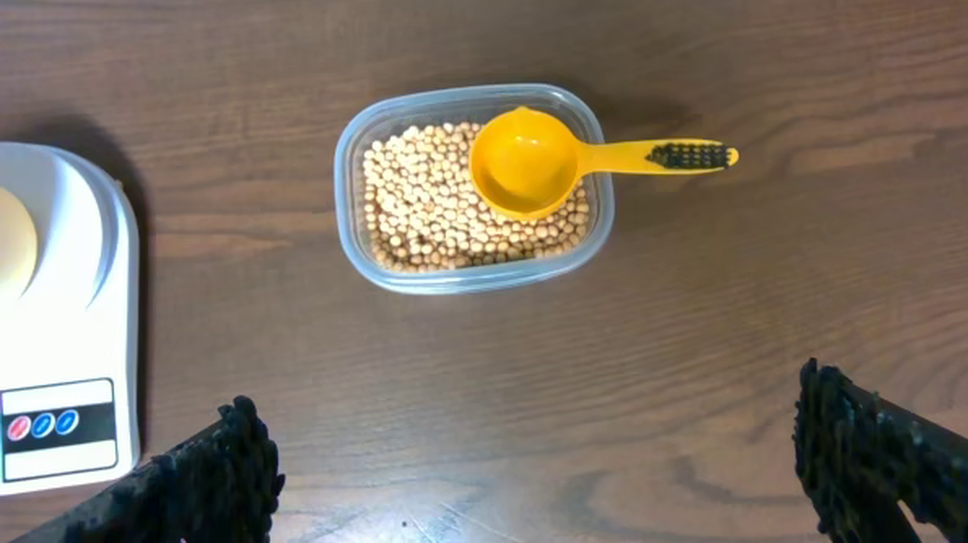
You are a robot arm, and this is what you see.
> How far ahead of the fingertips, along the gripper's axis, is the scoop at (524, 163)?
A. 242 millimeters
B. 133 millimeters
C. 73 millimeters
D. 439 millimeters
A. 242 millimeters
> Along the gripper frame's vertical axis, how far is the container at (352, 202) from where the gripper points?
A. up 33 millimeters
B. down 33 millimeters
B. down 33 millimeters
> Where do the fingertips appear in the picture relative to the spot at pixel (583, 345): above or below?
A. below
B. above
A. below
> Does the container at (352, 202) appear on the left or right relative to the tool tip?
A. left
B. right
A. left
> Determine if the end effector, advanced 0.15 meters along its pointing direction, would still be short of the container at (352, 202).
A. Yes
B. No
A. Yes
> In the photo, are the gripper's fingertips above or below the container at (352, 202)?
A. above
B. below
B. below
